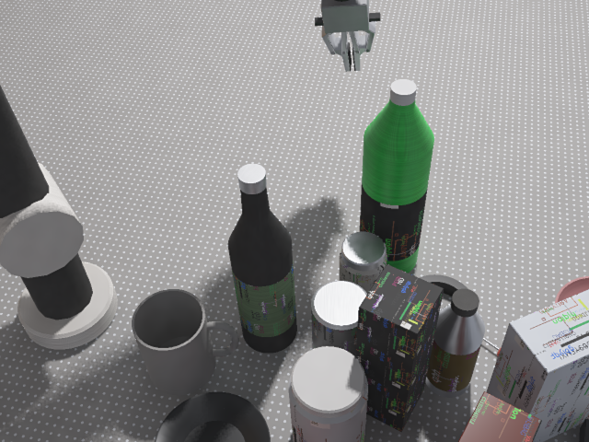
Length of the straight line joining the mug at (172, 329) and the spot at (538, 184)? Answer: approx 626 mm
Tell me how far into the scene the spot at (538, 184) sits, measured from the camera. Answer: The depth is 1143 mm.
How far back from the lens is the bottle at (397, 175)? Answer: The camera is 873 mm from the bottle at (397, 175).
